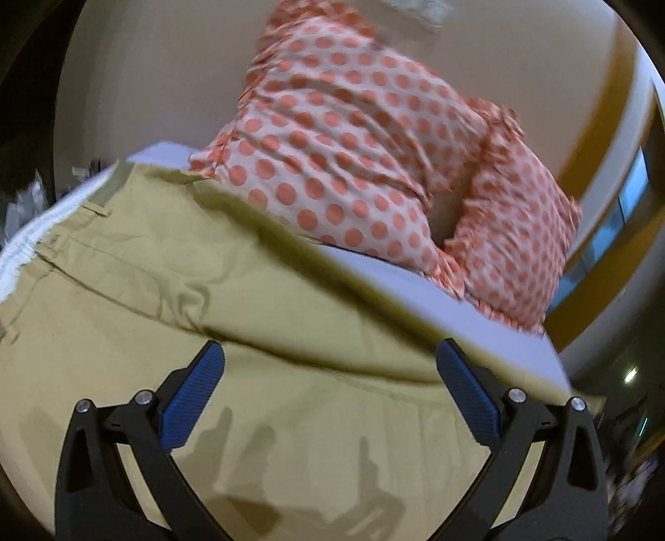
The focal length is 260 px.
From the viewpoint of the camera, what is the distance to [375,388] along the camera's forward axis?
21.6cm

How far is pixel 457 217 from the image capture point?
54.0cm

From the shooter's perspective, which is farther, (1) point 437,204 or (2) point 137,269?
(1) point 437,204

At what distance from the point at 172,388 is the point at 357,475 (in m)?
0.156

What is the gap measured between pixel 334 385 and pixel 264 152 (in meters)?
0.290

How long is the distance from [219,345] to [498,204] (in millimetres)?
548

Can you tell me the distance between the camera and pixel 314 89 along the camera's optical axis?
30.9 cm

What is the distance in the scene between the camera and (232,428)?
0.136 metres

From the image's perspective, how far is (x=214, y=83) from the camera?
358 millimetres

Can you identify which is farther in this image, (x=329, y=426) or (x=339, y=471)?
(x=329, y=426)

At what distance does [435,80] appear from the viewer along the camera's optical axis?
32.7 centimetres

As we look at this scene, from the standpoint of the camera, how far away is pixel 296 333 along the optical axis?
0.199 metres

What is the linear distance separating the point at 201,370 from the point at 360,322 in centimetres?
18.5

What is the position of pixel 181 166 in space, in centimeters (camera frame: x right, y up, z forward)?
(-24.2, 17.2, 33.7)

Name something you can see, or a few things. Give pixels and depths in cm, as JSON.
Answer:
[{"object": "pale lilac sheet", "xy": [478, 316], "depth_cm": 42.8}]

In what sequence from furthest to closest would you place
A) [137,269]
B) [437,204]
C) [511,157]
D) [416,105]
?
[437,204] → [511,157] → [416,105] → [137,269]

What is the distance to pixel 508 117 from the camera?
1.266 feet

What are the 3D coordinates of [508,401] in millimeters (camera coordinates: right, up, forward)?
(56, -41, 59)
